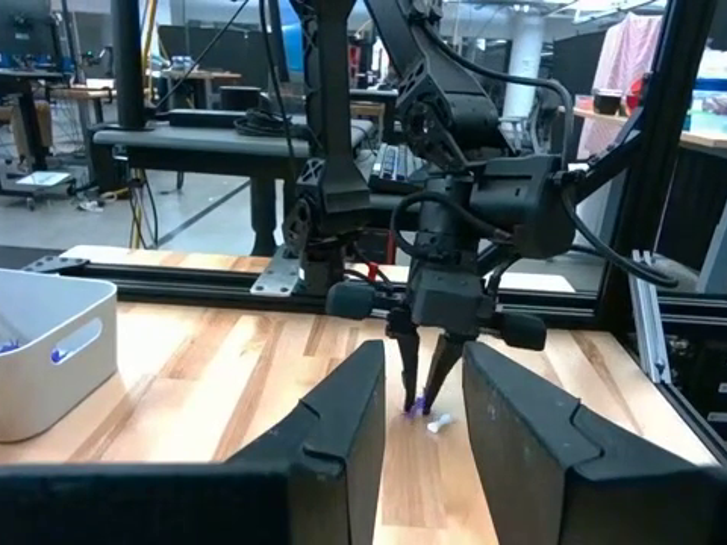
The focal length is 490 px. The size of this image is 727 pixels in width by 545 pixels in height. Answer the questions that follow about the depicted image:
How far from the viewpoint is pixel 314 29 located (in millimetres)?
510

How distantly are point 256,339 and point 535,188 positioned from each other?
33.5 cm

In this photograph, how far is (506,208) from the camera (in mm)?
356

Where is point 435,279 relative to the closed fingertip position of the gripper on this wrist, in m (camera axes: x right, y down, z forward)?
(0.041, -0.015, 0.267)

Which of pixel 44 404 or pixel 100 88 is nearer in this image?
pixel 44 404

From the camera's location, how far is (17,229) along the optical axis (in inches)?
132.28

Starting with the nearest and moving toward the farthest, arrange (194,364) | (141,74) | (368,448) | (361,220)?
(368,448), (194,364), (361,220), (141,74)

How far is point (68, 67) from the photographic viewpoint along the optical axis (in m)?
3.77

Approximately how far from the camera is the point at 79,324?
407 mm

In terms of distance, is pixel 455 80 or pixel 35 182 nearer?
pixel 455 80

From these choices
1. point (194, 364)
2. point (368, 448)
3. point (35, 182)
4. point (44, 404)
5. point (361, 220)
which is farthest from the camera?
point (35, 182)

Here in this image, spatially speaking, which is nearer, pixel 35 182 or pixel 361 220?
pixel 361 220

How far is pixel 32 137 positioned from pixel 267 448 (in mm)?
5009

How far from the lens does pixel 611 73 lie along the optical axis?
367.1 centimetres

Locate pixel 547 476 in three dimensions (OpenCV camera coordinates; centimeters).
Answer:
(2.5, 2.7, 6.4)

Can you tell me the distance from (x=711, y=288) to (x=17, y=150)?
16.520 ft

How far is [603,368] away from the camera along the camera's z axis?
51.2 cm

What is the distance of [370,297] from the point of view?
1.380 ft

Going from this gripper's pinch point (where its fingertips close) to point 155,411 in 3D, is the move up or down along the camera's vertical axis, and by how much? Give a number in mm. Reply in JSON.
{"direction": "down", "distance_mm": 98}

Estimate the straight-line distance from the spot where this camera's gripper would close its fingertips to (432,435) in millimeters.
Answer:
322

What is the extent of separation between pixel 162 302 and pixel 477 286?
1.352ft

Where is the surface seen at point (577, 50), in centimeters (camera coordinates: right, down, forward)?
(195.0, -201.6, 437.9)

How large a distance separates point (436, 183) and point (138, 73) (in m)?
0.78

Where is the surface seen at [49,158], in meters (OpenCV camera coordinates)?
(-2.769, -1.009, 4.412)

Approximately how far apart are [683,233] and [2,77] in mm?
4606

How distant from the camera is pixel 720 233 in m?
2.03

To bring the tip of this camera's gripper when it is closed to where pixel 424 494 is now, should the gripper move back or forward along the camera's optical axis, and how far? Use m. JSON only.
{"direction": "forward", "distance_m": 0.238}
